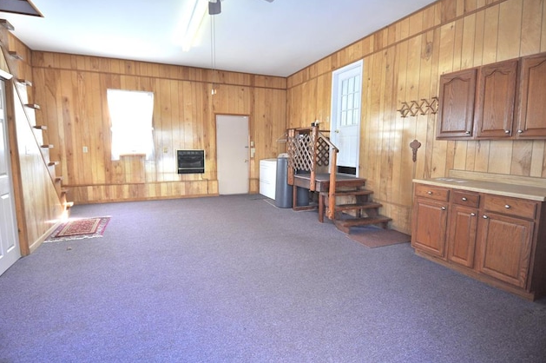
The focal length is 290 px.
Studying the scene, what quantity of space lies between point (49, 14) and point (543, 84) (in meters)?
5.76

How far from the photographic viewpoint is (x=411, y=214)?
403 centimetres

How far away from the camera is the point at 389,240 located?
384cm

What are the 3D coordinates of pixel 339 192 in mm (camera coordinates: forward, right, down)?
(4569, 1060, 172)

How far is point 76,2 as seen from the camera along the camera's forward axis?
11.8ft

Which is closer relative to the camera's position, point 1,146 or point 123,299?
point 123,299

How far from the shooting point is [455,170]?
341 centimetres

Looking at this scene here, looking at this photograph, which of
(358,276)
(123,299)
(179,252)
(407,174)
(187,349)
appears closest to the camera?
(187,349)

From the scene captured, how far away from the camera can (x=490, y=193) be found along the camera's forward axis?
8.35 feet

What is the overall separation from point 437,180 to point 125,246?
149 inches

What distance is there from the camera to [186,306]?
2237mm

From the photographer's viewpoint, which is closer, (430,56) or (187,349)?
(187,349)

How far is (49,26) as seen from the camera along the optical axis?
14.3ft

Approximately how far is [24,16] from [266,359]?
536 cm

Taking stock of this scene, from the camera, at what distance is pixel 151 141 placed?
6271 mm

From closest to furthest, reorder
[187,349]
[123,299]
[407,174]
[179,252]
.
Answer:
[187,349]
[123,299]
[179,252]
[407,174]

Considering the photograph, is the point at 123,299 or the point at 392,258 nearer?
the point at 123,299

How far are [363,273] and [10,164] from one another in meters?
3.85

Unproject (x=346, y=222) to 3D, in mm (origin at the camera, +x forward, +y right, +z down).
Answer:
(4194, 1074, 601)

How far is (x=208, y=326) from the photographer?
1.99 metres

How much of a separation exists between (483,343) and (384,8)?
379 centimetres

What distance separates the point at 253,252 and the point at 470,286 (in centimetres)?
216

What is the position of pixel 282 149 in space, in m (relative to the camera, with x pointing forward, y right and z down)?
(7.67, 0.25, -0.85)
